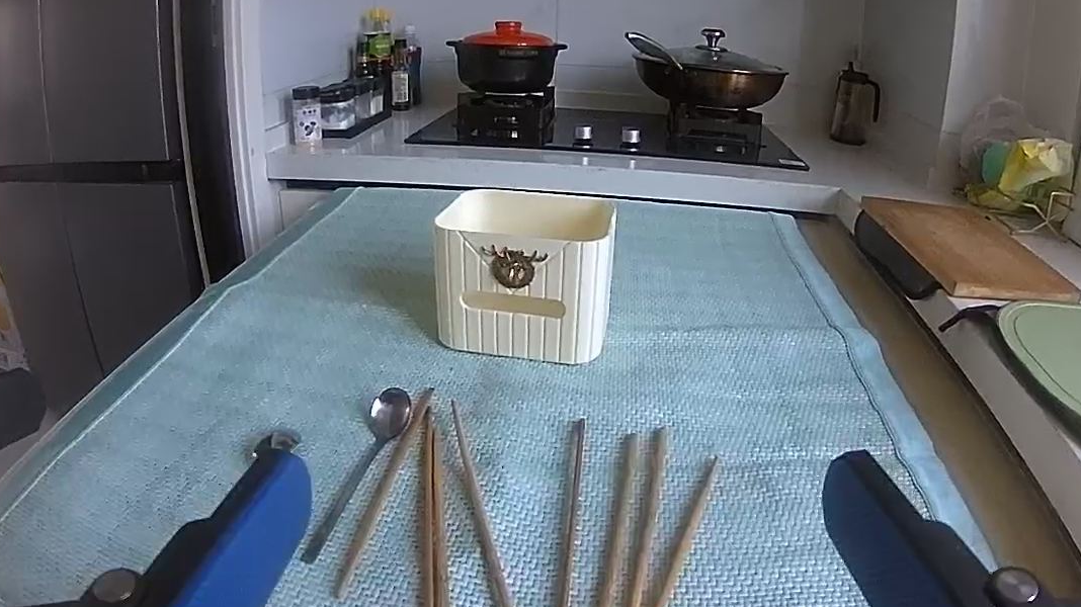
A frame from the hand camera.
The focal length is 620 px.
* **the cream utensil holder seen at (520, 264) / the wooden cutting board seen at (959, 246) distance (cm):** 57.0
